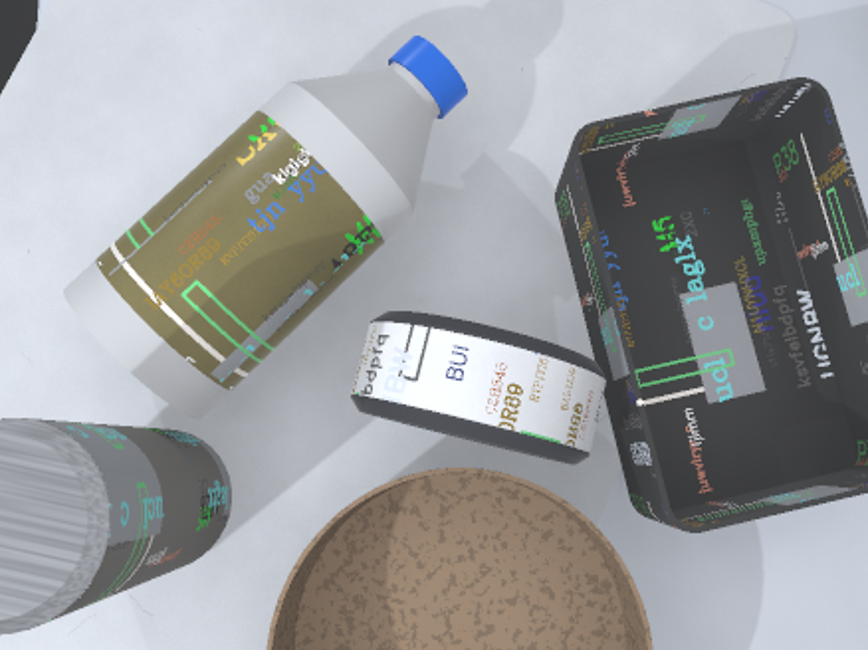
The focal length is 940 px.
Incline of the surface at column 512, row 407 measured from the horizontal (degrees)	15
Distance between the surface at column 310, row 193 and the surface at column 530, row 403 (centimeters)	10.3
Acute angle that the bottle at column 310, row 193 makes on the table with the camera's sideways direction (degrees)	45
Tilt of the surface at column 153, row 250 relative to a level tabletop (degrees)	21
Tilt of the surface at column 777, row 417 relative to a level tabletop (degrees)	0
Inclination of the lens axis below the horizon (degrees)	82
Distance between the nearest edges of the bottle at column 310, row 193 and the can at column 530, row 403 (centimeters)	2.1
